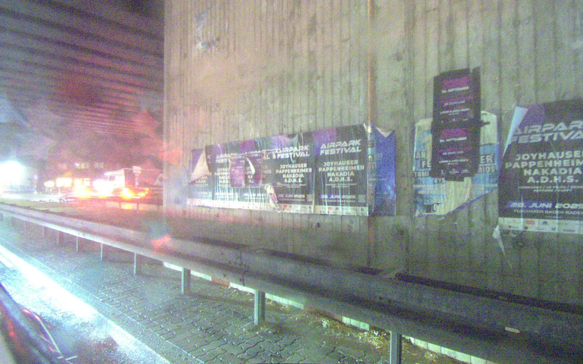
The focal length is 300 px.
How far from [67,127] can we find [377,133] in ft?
69.8

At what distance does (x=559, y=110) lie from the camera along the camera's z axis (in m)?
1.96

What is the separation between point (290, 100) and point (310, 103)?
247mm

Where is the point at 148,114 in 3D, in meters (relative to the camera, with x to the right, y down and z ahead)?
(-6.80, -3.19, 14.85)

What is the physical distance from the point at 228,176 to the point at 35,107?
14686mm

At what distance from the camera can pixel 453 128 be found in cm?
233

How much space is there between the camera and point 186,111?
4632 millimetres

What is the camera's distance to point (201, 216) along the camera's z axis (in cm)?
437

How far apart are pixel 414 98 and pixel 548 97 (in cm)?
86

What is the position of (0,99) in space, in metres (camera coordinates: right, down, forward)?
(-11.99, -3.31, 12.67)

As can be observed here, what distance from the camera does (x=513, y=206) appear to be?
208cm

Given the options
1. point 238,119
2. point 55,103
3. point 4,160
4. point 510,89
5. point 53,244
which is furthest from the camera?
point 4,160

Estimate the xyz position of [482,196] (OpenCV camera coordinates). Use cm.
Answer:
(142, 11, 220)

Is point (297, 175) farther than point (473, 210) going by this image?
Yes

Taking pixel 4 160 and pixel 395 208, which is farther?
pixel 4 160

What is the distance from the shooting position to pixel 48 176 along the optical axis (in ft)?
161

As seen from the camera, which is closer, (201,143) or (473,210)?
(473,210)

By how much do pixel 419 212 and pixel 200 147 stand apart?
3116 millimetres

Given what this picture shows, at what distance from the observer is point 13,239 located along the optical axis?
25.9 feet

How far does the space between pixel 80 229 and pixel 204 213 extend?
8.57 ft

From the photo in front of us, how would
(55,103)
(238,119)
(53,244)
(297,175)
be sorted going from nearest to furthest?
1. (297,175)
2. (238,119)
3. (53,244)
4. (55,103)

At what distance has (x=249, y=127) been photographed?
375 cm

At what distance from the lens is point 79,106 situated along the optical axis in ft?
44.9
